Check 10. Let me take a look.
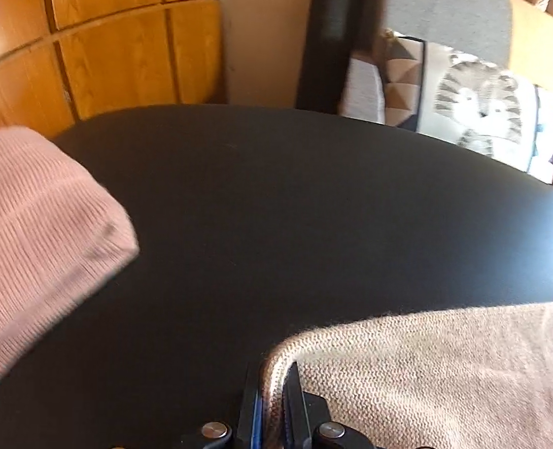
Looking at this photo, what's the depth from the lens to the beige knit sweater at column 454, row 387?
~4.6 inches

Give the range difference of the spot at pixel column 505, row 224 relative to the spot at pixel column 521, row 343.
~3.8 inches

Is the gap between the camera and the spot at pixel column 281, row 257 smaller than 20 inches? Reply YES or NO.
YES

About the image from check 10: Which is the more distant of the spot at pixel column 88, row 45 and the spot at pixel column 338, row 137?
the spot at pixel column 88, row 45

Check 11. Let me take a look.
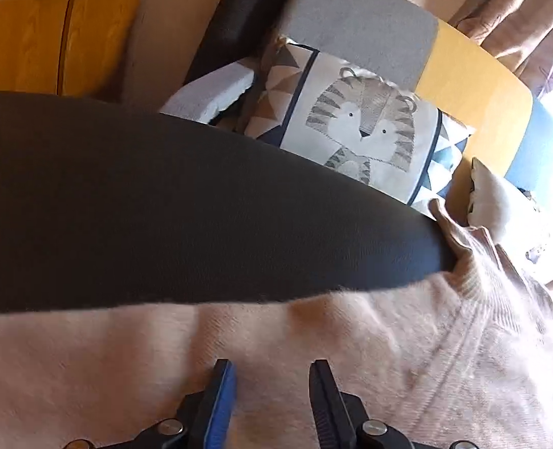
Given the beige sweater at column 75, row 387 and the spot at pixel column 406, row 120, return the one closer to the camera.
the beige sweater at column 75, row 387

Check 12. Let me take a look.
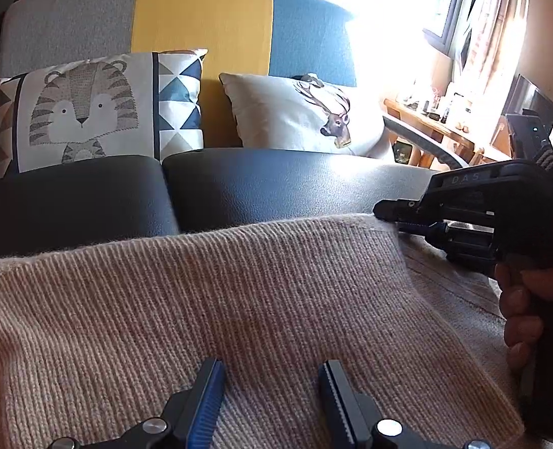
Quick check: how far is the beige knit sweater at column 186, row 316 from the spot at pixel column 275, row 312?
~1.6 inches

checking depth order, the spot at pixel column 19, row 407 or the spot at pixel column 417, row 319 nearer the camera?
the spot at pixel column 19, row 407

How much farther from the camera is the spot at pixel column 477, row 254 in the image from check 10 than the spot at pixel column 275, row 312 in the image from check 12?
2.5 inches

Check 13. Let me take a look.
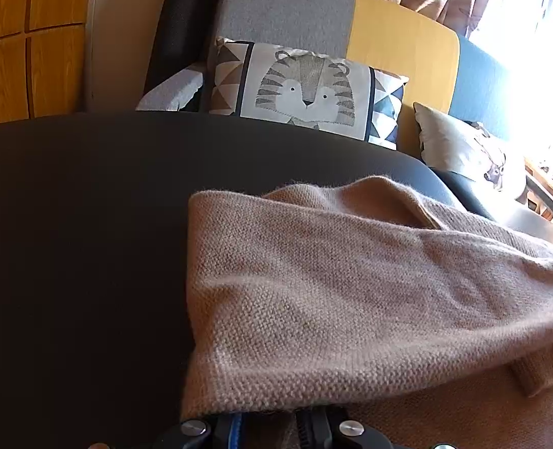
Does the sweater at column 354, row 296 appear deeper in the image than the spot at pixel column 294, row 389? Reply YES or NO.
YES

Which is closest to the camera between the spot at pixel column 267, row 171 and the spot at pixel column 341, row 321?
the spot at pixel column 341, row 321

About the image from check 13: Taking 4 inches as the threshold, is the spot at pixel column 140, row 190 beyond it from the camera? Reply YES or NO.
YES

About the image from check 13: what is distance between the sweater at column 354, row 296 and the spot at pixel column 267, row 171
~6.6 inches

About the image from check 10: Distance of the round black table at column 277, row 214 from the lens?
~8.9 inches

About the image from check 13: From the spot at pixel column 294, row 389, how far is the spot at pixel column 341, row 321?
~1.7 inches

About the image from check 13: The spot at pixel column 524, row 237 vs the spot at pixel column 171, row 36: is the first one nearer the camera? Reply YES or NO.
YES

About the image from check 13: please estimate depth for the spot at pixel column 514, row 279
~6.6 inches

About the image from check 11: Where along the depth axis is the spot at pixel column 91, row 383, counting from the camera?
~3.7 inches

